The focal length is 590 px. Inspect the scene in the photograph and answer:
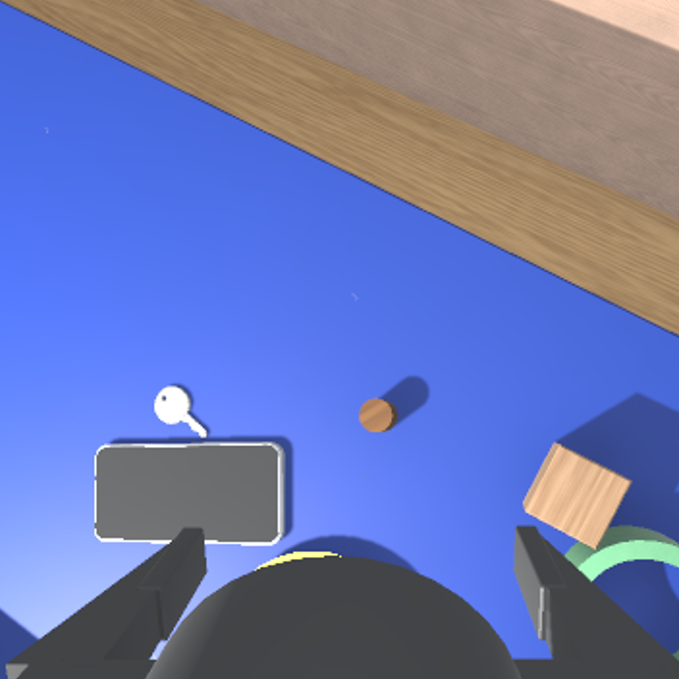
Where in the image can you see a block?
[575, 494]

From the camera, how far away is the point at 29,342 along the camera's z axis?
492mm

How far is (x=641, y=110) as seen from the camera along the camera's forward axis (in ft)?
2.545

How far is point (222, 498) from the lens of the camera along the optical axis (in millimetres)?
421

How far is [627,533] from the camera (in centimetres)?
33.0

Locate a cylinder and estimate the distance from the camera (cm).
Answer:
(379, 415), 38.5 cm

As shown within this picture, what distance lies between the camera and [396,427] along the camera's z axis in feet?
1.321

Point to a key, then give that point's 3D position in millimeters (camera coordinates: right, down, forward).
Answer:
(176, 409), at (-119, 53, 446)

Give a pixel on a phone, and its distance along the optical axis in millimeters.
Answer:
(190, 492), 428 millimeters

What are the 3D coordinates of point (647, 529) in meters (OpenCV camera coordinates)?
(0.192, 0.119, 0.346)

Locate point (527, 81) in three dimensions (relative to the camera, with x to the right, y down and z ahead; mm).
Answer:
(276, -372, 869)

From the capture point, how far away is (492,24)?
79.4cm

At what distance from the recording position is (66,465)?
46.8 centimetres

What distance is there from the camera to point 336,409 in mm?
416
